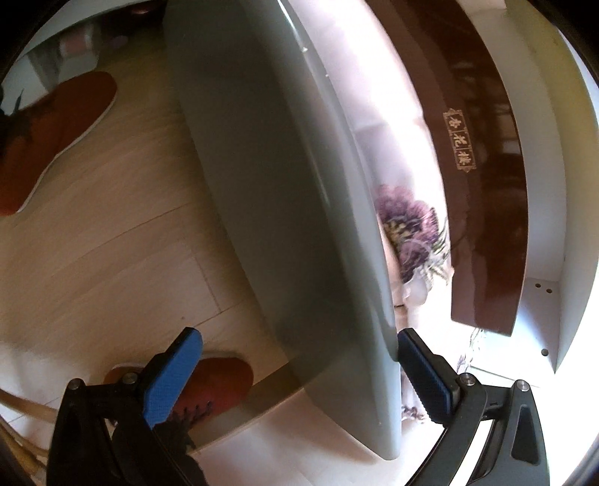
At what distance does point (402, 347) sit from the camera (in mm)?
88

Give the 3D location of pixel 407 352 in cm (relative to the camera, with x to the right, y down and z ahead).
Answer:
(4.6, 4.0, 8.3)

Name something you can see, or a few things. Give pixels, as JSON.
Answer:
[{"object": "floral cloth", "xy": [408, 224]}]

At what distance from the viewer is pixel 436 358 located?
0.226 ft

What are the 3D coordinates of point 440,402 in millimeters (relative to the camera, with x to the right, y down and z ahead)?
(47, 48, 54)

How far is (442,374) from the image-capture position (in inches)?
2.37

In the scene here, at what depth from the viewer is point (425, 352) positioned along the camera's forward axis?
0.073 m

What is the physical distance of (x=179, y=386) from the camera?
0.229ft

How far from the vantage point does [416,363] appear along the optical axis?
0.075 meters

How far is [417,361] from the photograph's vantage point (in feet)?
0.245

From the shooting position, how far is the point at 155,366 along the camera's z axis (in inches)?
2.48
